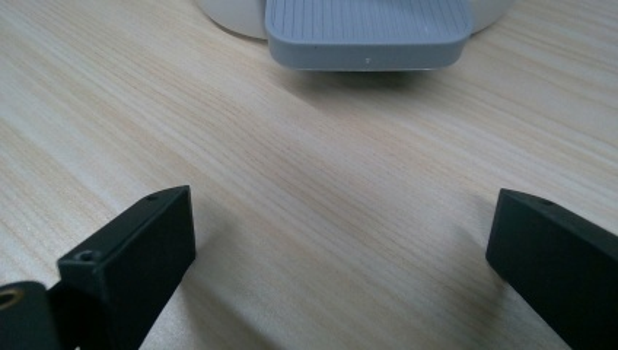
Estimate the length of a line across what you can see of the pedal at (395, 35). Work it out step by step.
True span ≈ 6.2 cm
Edge pixels: (267, 35), (468, 35)
Span in pixels = 468 - 267 = 201 px
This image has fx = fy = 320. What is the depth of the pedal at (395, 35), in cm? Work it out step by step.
Depth = focal length · true span / span in pixels = 320 · 6.2 / 201 = 9.9 cm
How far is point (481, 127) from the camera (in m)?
0.120
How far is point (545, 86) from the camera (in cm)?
13.0
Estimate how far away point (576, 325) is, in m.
0.061
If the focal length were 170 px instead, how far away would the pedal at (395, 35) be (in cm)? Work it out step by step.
Depth = focal length · true span / span in pixels = 170 · 6.2 / 201 = 5.2 cm
